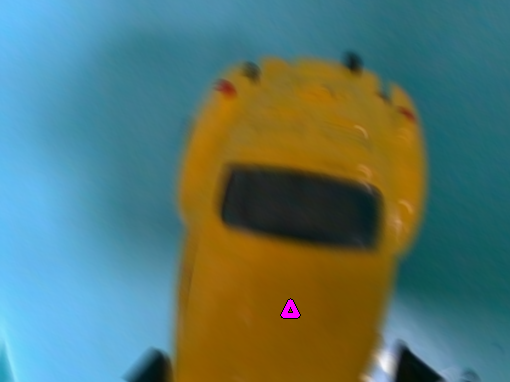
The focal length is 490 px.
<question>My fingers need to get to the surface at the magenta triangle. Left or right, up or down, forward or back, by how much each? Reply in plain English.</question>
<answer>The hand-frame displacement from the fingertips to the surface at the magenta triangle is 1mm to the right, 21mm up and 12mm back.</answer>
